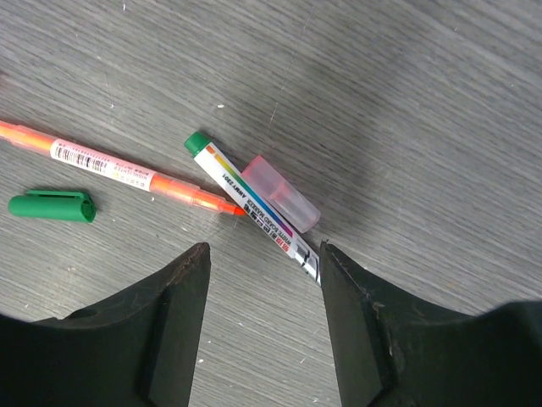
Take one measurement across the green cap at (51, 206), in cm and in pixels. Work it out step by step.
Physical size ≈ 1.4 cm
Edge pixels: (51, 218), (53, 191)
Apparent size = √((53 - 51)² + (218 - 191)²) = 27 px
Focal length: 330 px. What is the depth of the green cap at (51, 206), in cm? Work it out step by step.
Depth = focal length · physical size / apparent size = 330 · 1.4 / 27 = 17.1 cm
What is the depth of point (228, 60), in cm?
13.5
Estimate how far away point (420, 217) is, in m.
0.152
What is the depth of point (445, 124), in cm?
13.5
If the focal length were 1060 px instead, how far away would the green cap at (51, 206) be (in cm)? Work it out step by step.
Depth = focal length · physical size / apparent size = 1060 · 1.4 / 27 = 55.0 cm
